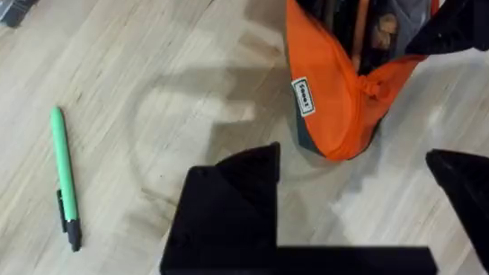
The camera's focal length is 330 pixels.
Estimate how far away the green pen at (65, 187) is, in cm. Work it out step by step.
Actual span ≈ 14.4 cm
Edges: (53, 108), (75, 251)
Span in pixels = √((75 - 53)² + (251 - 108)²) = 145 px
Depth = focal length × actual span / span in pixels = 330 × 14.4 / 145 = 32.8 cm
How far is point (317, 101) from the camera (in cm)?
31.2
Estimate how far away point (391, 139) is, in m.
0.38
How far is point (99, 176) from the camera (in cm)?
33.6
